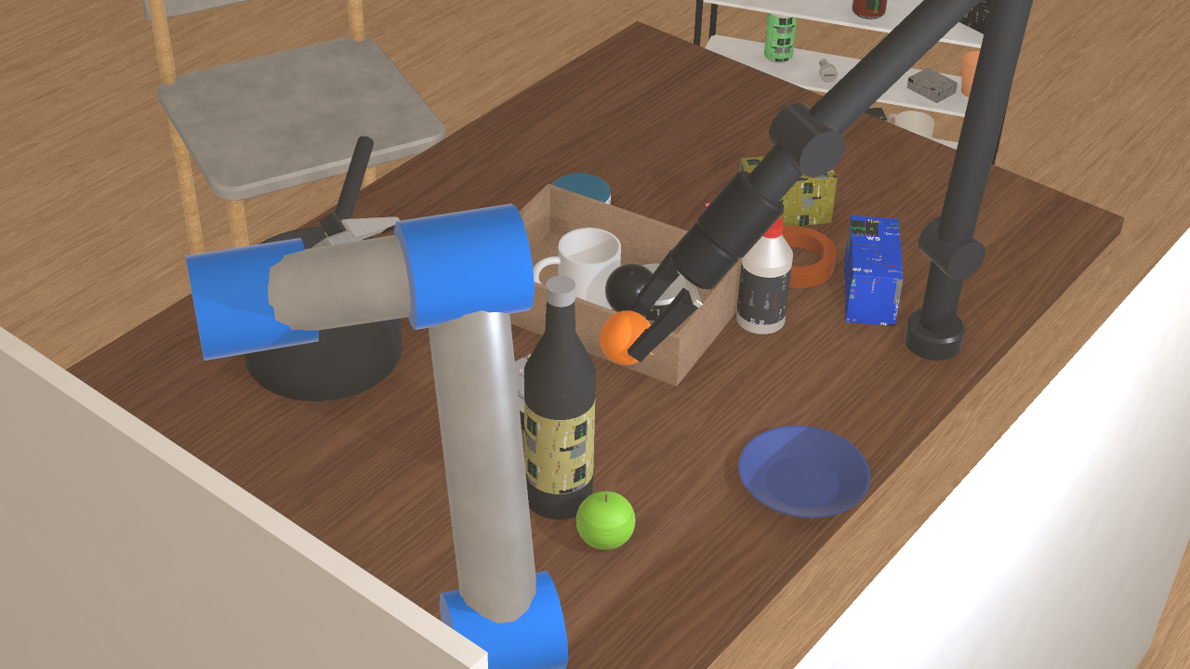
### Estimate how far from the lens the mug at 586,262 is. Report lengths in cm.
213 cm

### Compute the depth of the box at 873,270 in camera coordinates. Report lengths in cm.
205 cm

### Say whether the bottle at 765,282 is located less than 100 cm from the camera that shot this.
no

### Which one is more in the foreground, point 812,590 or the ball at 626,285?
the ball at 626,285

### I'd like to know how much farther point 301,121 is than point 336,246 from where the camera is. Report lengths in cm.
156 cm

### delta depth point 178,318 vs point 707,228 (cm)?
35 cm

